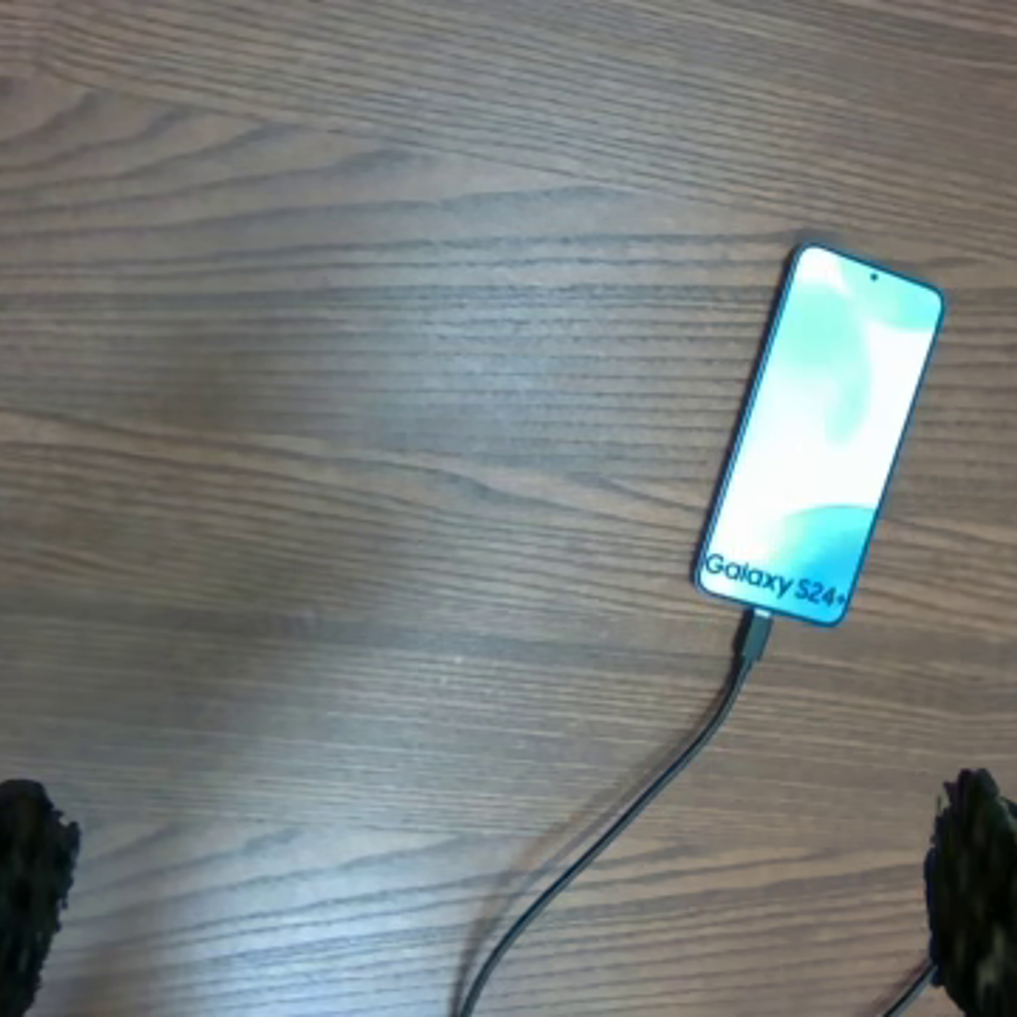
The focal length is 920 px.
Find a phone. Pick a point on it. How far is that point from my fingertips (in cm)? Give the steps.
Where the fingertips would meet: at (502, 834), depth ≈ 9.5 cm
Phone: at (857, 314), depth ≈ 39.8 cm
Forward = object depth − fingertip depth = 39.8 − 9.5 = 30.3 cm
Right of the fingertips ≈ 15.1 cm
Down from the fingertips ≈ -11.8 cm
Straight-line distance = √(forward² + right² + down²) = √(30.3² + 15.1² + (-11.8)²) = 35.9 cm
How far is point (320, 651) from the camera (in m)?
0.382
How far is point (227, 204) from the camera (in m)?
0.354
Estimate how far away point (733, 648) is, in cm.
41.6
